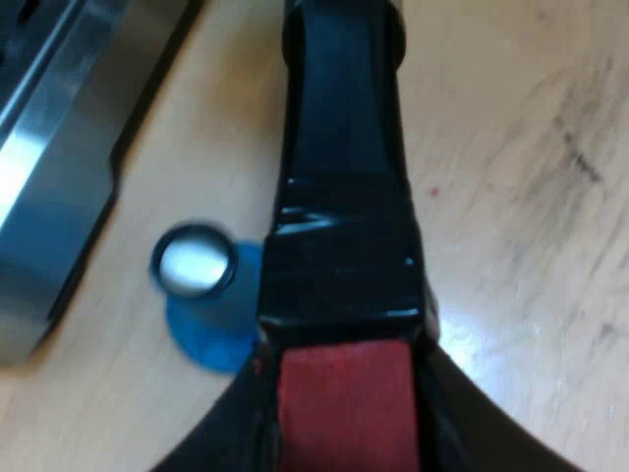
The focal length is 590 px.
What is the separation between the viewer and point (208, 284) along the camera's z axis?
16.0cm

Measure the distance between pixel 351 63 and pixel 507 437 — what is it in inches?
2.87

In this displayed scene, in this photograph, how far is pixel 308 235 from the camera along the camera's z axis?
3.72 inches

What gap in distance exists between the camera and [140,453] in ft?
0.700

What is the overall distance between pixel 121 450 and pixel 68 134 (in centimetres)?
11.2

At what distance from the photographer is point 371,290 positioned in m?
0.089

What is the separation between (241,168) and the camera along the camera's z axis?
0.809 feet

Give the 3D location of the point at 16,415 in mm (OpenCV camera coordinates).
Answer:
(-112, 60, 219)

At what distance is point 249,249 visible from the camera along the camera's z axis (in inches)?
8.66

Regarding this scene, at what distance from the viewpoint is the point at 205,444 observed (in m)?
0.079

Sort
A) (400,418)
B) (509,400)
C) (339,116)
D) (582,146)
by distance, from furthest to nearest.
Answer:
(582,146), (509,400), (339,116), (400,418)

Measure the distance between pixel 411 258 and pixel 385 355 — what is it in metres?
0.016

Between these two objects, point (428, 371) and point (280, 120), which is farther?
point (280, 120)

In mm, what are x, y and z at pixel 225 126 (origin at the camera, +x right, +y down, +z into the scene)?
(-41, -53, 253)

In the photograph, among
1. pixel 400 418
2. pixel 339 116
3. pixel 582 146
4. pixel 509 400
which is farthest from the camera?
pixel 582 146

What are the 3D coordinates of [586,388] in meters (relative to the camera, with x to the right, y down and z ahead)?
(0.094, 0.049, 0.214)

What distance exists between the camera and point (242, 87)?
10.18 inches

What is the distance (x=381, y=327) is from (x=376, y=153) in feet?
0.107

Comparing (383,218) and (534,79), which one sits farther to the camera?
(534,79)

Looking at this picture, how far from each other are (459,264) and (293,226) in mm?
146

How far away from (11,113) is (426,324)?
6.54 inches

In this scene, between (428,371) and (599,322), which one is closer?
(428,371)

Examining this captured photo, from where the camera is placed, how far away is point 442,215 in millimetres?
236
